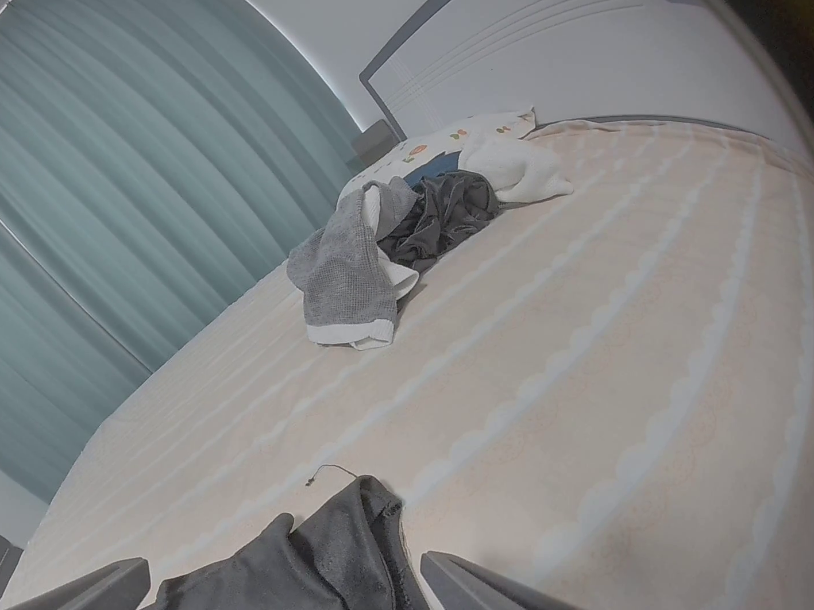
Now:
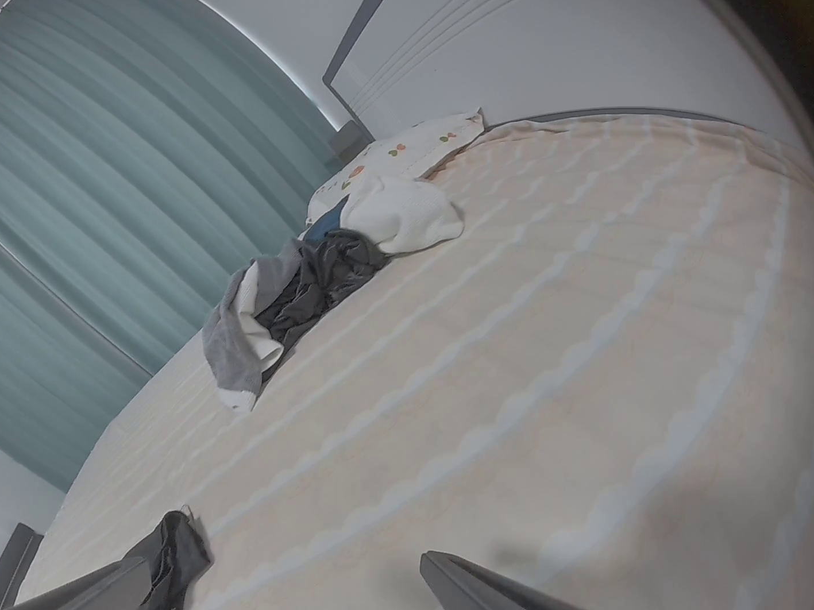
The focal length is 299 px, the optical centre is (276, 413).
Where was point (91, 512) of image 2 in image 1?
[98, 512]
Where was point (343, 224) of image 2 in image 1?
[462, 167]
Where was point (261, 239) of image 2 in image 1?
[281, 235]
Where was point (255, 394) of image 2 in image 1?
[393, 324]
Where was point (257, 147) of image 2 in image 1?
[282, 140]
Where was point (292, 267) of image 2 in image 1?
[410, 201]
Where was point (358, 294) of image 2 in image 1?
[482, 236]
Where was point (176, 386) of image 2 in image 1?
[207, 363]
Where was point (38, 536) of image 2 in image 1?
[16, 547]
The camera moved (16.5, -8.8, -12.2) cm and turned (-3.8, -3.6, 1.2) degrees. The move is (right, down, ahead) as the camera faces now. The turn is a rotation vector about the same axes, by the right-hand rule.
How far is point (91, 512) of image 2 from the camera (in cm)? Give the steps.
Match in image 1: (98, 512)
Lens distortion: too large to triangulate
Depth ≈ 67.7 cm
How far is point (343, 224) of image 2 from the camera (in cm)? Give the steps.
Match in image 1: (462, 167)
Lens distortion: too large to triangulate
Depth ≈ 36.9 cm
